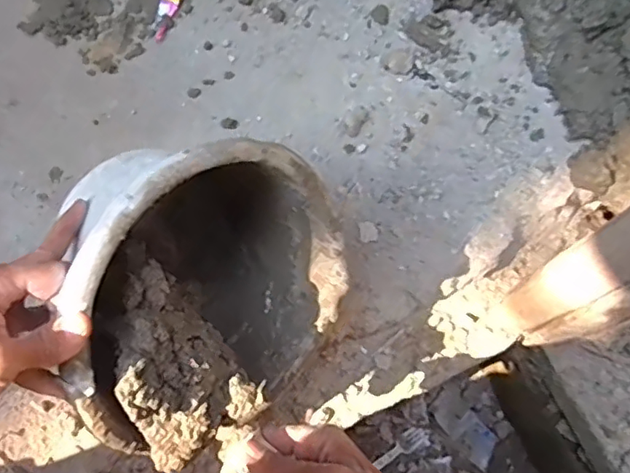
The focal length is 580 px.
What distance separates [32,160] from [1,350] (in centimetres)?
36.6

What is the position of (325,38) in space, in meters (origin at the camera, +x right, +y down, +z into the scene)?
(0.008, -0.225, 0.672)

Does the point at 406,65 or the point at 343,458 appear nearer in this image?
the point at 343,458

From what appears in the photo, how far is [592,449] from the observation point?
24.99 inches

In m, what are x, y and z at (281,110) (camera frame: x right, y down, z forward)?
(-0.039, -0.137, 0.635)

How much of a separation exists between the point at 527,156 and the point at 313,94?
236mm

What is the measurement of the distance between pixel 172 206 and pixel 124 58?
8.32 inches

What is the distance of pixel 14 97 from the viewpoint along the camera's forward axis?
61.1cm

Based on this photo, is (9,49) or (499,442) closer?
(9,49)

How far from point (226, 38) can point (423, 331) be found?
39.0cm

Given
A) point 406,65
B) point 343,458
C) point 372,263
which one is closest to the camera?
point 343,458

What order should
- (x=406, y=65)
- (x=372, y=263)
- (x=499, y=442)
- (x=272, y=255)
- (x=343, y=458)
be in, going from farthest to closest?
(x=499, y=442) → (x=406, y=65) → (x=372, y=263) → (x=272, y=255) → (x=343, y=458)

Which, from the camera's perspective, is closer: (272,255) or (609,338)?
(272,255)

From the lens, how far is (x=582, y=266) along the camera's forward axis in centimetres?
49.5

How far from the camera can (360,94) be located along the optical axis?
2.140 feet

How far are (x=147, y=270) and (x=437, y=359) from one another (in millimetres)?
348

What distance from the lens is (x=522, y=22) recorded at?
692 mm

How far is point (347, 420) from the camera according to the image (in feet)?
1.917

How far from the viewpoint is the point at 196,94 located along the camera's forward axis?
631mm

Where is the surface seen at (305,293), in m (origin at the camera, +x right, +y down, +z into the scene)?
(-0.010, 0.049, 0.489)

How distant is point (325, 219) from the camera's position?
0.433 meters

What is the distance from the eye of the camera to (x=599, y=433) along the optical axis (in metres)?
0.617

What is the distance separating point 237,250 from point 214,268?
0.097 ft
